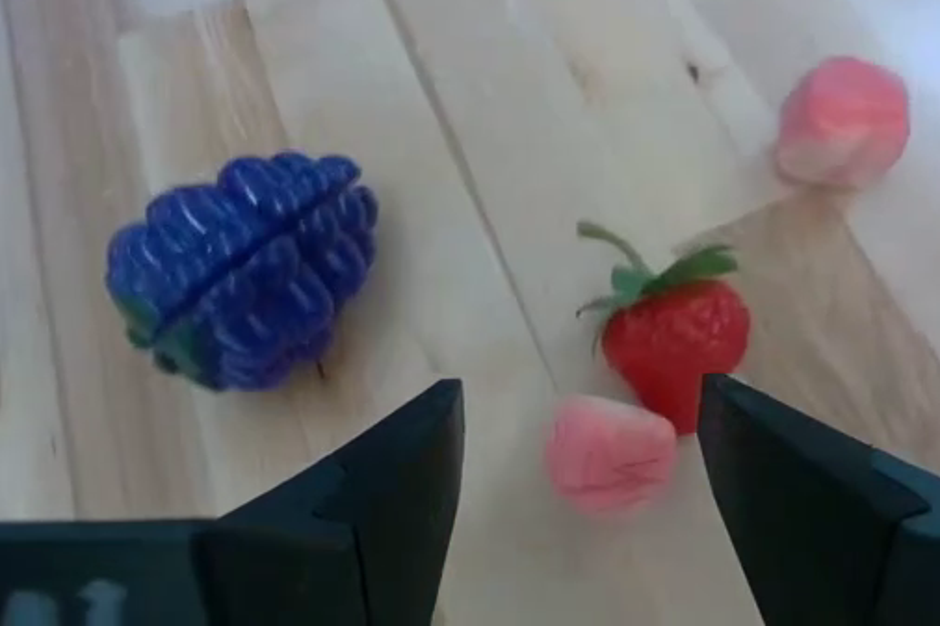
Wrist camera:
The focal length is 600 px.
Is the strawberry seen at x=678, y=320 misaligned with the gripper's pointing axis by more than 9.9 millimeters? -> yes
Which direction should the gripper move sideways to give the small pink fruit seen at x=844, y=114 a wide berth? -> left
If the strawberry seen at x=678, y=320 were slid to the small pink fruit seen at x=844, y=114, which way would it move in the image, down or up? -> up
